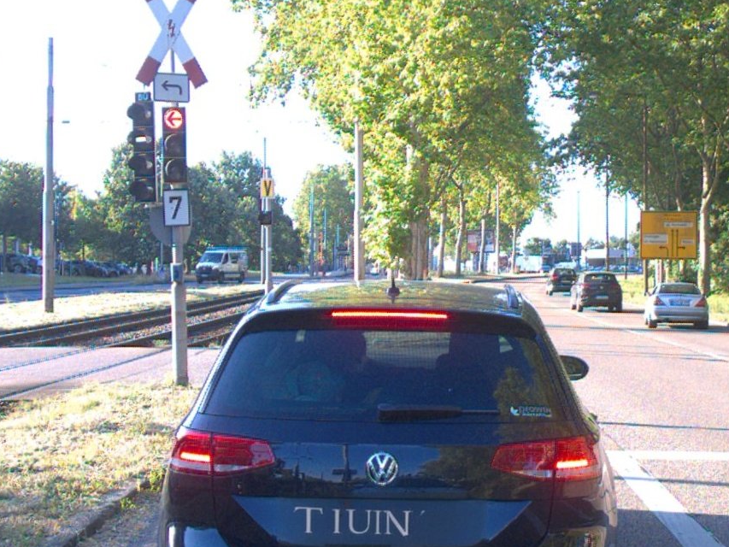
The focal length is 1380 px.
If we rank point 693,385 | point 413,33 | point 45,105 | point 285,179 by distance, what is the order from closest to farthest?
1. point 693,385
2. point 285,179
3. point 413,33
4. point 45,105

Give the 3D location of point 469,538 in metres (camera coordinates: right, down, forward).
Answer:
(0.36, 0.86, 4.68)

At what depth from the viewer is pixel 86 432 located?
38.5ft

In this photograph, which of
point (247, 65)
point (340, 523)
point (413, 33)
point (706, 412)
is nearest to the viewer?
point (340, 523)

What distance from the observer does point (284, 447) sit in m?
4.76

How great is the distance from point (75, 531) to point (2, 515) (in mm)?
491

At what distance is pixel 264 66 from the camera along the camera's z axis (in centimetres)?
6539

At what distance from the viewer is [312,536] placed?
4683 millimetres

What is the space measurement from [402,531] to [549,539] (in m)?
0.50

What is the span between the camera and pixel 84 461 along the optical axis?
389 inches

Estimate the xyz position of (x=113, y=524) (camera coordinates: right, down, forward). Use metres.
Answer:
(-1.44, 1.38, 8.09)

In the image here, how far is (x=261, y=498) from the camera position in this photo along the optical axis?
15.4ft

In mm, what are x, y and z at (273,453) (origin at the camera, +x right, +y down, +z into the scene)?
(-310, 588, 4767)

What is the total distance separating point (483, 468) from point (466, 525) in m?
0.19

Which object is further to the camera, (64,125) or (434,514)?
(64,125)

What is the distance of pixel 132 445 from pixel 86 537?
325 cm

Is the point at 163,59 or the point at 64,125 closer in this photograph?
the point at 163,59

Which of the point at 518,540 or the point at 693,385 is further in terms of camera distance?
the point at 693,385

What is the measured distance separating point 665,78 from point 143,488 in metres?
70.5

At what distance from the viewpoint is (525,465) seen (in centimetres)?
476

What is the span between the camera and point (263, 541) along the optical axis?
471 cm

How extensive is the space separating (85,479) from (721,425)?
23.5ft

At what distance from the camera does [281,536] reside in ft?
15.5
